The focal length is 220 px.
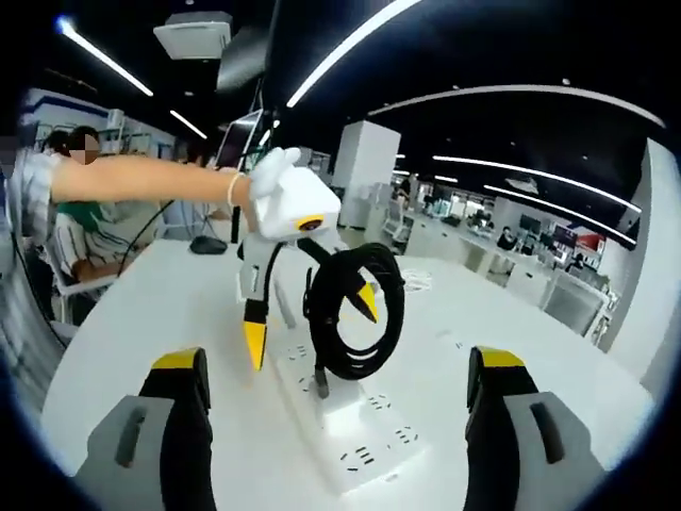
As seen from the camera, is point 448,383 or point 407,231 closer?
point 448,383

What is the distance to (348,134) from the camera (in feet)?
15.169

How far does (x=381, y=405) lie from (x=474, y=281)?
0.722 meters

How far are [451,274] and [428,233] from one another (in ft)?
6.832

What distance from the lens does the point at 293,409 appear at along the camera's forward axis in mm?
189

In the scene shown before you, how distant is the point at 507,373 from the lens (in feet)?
0.211

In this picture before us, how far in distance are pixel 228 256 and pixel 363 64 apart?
11.086 ft

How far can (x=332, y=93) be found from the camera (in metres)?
3.494

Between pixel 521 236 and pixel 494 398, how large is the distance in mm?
5399

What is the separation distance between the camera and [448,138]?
3.947m

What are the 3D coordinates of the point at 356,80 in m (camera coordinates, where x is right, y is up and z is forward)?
(0.299, 2.853, 2.880)

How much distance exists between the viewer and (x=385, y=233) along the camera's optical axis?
3.578m

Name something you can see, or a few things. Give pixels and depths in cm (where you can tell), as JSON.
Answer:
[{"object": "coil", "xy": [356, 309]}, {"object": "black mouse", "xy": [208, 245], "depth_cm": 48.5}, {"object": "power strip", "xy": [362, 437], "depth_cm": 16.0}, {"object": "desk", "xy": [128, 309]}]

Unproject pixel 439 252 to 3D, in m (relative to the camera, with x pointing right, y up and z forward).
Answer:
(1.220, 0.015, 2.523)

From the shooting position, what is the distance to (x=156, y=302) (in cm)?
25.9

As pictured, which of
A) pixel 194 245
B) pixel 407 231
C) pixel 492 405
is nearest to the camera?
pixel 492 405

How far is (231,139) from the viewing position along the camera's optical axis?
2.524ft
